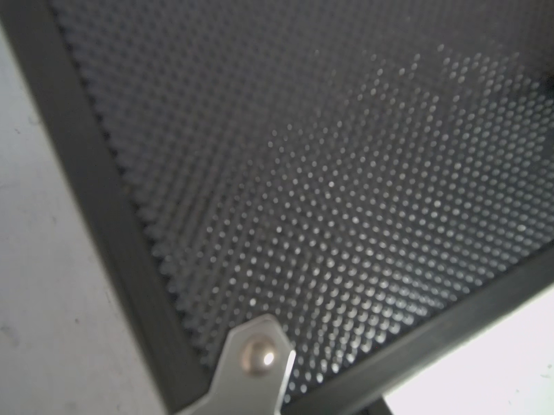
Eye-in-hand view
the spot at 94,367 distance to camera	8.8 cm.
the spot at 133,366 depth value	8.8 cm.
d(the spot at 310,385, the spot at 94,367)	8.2 cm.
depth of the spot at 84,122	9.1 cm.
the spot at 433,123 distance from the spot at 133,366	15.3 cm.
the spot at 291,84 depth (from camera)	9.3 cm.
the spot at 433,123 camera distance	10.1 cm.
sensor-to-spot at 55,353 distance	8.8 cm.
